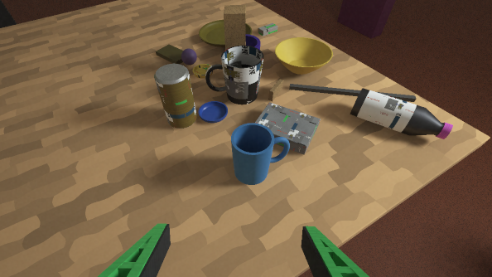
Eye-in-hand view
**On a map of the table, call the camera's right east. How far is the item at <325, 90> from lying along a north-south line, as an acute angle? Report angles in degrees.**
81°.

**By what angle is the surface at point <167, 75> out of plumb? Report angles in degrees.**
90°.

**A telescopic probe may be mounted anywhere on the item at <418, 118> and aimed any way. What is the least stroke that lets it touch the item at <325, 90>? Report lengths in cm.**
3.4 centimeters.

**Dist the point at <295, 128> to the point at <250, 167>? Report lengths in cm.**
15.6 centimeters.

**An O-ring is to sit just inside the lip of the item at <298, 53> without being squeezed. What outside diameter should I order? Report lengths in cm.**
14.1 centimeters.

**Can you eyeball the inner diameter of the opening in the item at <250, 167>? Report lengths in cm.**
6.1 centimeters.

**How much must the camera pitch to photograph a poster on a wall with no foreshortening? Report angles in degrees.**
47°.

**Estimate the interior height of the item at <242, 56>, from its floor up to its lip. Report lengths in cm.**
10.0 centimeters.

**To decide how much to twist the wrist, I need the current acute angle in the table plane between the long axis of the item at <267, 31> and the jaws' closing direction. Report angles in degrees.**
35°.

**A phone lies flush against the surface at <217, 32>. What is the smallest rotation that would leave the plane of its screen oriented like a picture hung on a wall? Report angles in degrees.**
89°.

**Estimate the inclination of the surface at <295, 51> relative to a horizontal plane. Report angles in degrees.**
46°.

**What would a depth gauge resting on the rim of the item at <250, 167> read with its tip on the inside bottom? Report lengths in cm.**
8.7 centimeters.

